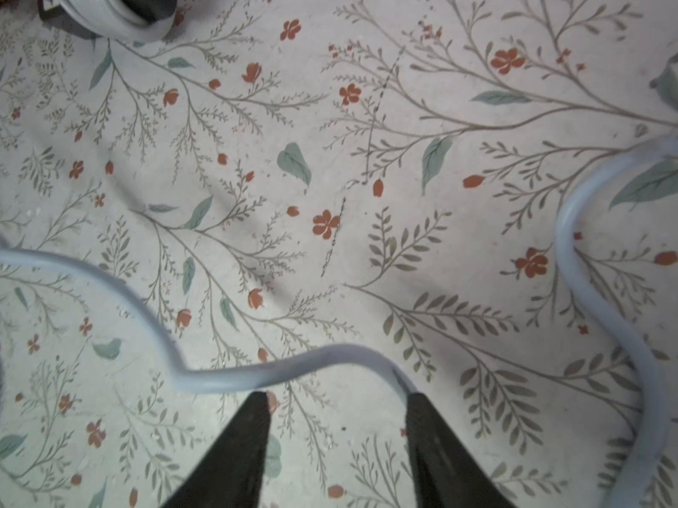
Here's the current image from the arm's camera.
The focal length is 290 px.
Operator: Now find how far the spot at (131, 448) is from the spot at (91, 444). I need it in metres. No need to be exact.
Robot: approximately 0.03 metres
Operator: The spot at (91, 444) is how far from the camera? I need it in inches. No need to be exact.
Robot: approximately 7 inches
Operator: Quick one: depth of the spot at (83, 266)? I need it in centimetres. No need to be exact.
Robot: approximately 22 centimetres
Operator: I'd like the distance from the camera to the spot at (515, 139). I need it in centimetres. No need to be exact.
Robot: approximately 15 centimetres
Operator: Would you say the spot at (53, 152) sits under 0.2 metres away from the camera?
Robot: nope
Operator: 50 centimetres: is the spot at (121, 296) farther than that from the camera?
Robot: nope
